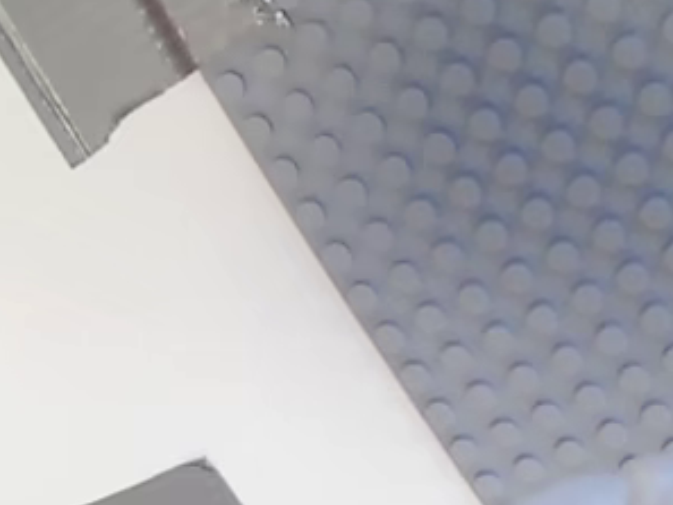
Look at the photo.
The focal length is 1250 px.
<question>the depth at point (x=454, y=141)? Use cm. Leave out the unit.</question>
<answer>18.8</answer>
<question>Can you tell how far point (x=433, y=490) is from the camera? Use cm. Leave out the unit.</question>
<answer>22.0</answer>
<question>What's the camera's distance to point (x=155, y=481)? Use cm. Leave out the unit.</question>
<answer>23.4</answer>
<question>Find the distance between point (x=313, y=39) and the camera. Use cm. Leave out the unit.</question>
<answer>18.6</answer>
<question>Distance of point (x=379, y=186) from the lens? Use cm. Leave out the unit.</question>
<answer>19.4</answer>
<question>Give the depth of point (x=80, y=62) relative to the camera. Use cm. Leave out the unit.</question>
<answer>20.0</answer>
